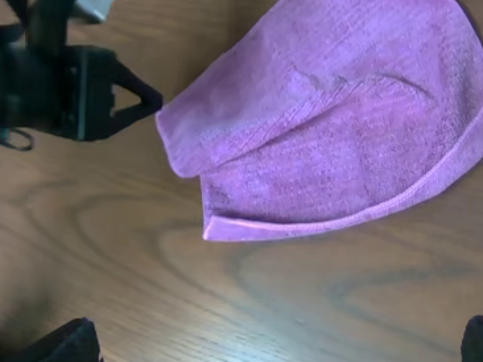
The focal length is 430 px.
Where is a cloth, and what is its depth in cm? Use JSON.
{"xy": [355, 103], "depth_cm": 38.4}
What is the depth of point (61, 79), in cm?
29.5
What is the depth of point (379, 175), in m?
0.36
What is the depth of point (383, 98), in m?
0.37
